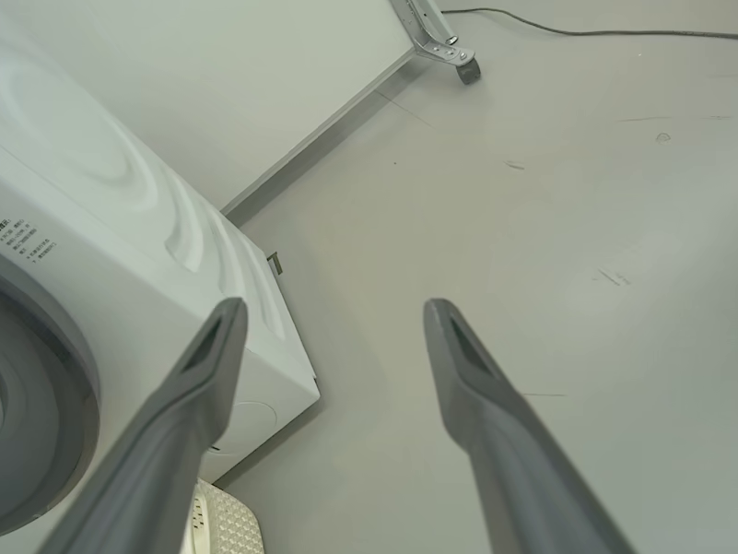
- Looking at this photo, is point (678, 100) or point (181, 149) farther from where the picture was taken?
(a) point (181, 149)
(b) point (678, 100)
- a
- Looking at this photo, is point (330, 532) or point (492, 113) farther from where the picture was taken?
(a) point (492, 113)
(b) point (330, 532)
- a
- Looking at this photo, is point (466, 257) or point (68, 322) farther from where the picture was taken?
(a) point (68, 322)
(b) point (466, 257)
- b
